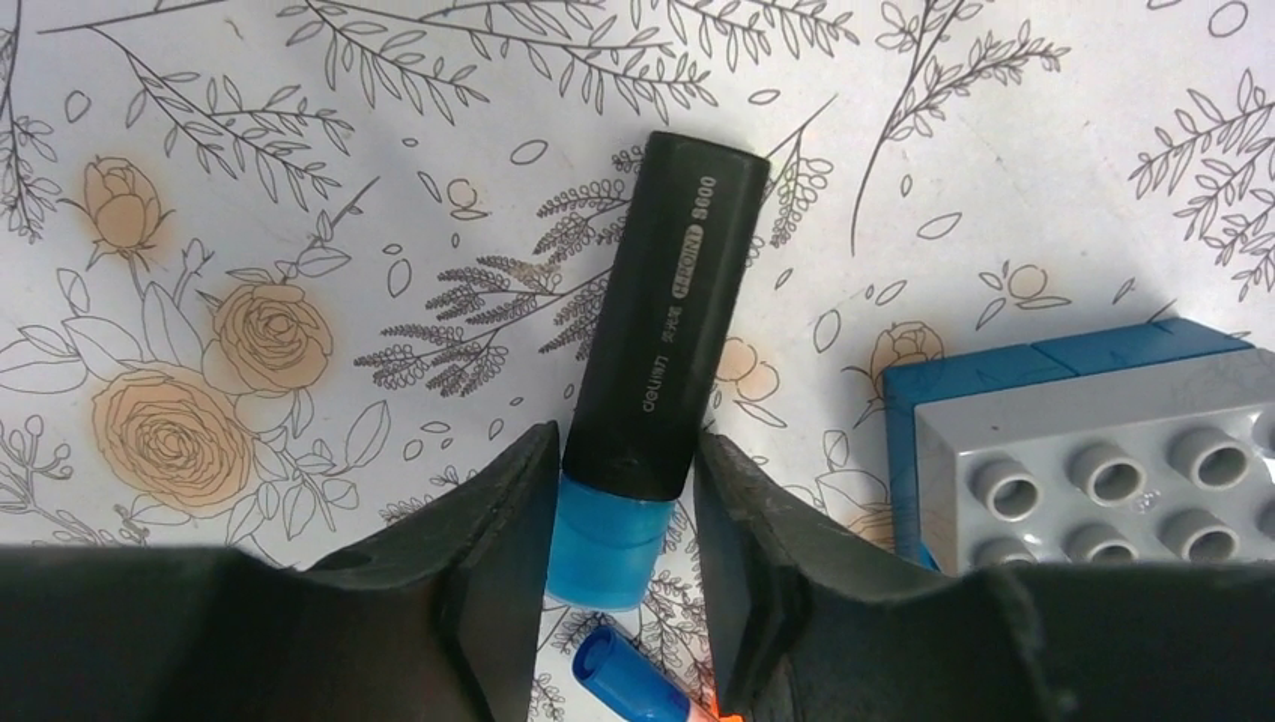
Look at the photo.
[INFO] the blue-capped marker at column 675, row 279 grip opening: 2.5 cm
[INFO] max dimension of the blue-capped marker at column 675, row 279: 10.1 cm
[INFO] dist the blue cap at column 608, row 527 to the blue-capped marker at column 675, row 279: 5.4 cm
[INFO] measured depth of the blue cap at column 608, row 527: 13.7 cm
